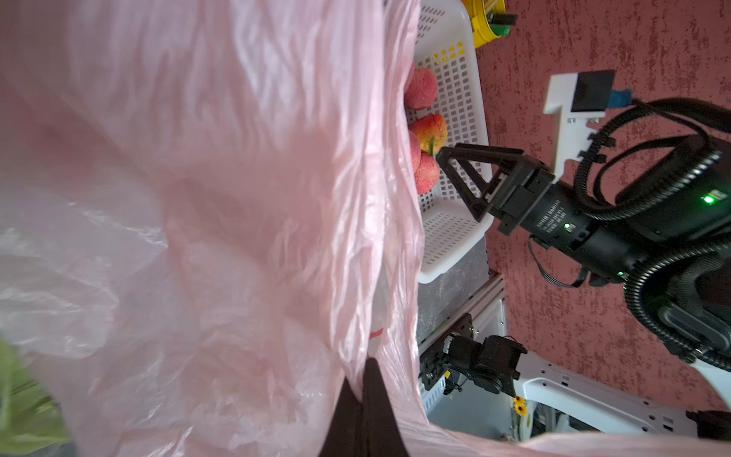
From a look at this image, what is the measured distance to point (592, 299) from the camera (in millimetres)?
620

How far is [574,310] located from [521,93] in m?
0.526

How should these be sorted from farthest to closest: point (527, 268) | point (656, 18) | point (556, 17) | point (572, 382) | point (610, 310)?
point (527, 268), point (610, 310), point (556, 17), point (656, 18), point (572, 382)

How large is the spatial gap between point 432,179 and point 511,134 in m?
0.378

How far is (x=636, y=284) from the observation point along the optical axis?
22.3cm

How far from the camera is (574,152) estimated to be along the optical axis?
0.777 feet

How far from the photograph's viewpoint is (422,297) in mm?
516

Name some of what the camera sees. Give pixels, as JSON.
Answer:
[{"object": "pink plastic bag", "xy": [238, 197]}]

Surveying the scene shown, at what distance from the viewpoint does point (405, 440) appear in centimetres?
13.5

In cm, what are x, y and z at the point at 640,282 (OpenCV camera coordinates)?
(24.0, 4.5, 22.2)

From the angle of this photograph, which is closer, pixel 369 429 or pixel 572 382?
pixel 369 429

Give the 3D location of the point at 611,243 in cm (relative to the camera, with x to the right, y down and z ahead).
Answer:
(22.5, 1.5, 23.2)

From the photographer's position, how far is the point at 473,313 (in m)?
0.651

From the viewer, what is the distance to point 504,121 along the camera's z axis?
0.671 metres

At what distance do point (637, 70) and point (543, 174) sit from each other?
50.3 cm

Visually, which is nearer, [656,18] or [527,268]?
[656,18]

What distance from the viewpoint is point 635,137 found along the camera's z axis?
1.665 ft

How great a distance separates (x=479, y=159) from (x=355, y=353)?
0.227 meters
